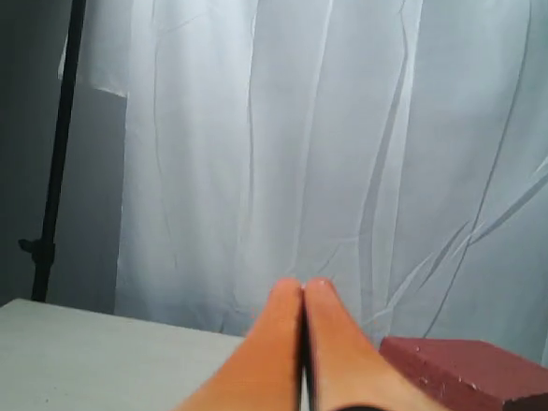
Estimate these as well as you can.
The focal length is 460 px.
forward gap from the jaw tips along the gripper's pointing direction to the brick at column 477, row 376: 8.6 inches
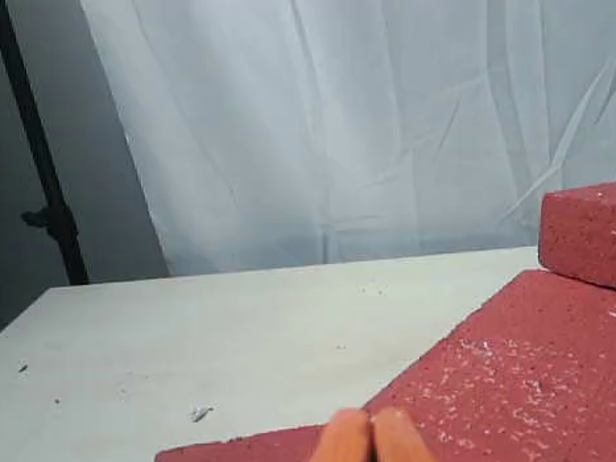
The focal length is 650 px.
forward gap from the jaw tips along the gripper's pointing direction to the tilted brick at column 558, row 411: 5.6 inches
